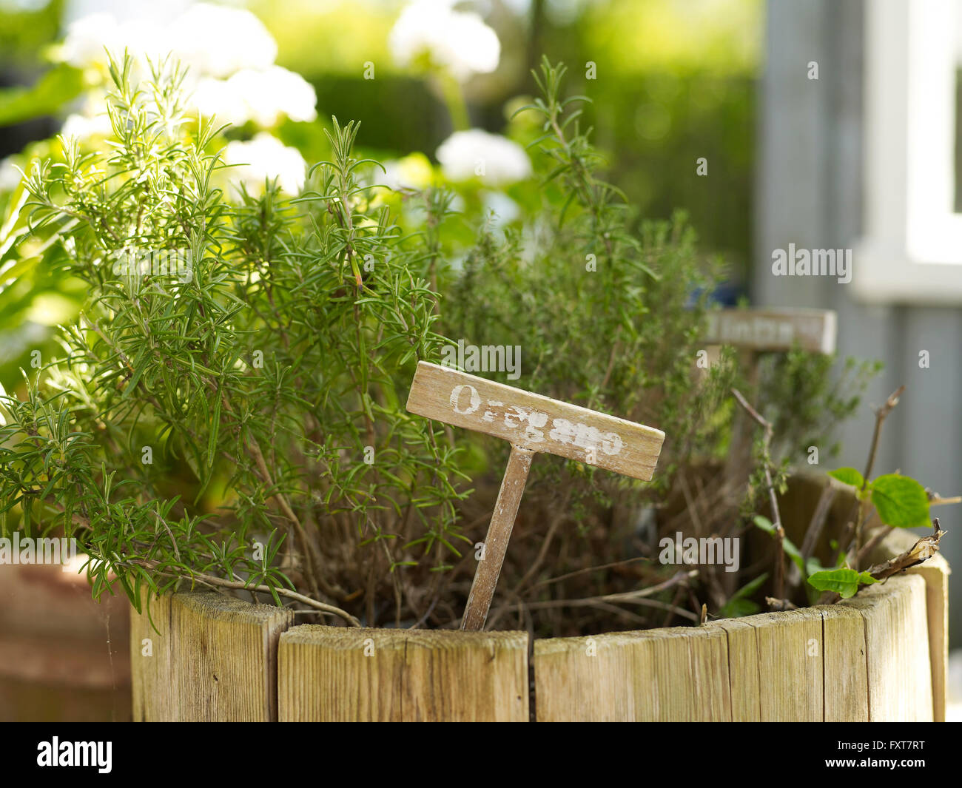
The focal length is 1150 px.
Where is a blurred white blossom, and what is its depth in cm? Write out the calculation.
Position in the image: (257, 97)
Endpoints: (192, 97), (317, 97)
Span in pixels = 317 - 192 = 125 px
Physical span ~ 9.3 cm
Depth = focal length * physical span / span in pixels = 1150 * 9.3 / 125 = 85.6 cm
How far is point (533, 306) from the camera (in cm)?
80.6
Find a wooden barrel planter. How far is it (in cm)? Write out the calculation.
Position in the image: (570, 675)
Endpoints: (137, 669), (945, 658)
Span in pixels = sqrt((945 - 137)**2 + (669 - 658)**2) = 808 px
Physical span ~ 46.4 cm
Depth = focal length * physical span / span in pixels = 1150 * 46.4 / 808 = 66.0 cm
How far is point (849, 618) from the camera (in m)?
0.674
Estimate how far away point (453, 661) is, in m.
0.635
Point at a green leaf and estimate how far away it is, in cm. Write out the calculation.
Position in the image: (841, 581)
Endpoints: (808, 581), (878, 581)
Span in pixels = 878 - 808 = 70 px
Physical span ~ 4.2 cm
Depth = focal length * physical span / span in pixels = 1150 * 4.2 / 70 = 69.0 cm
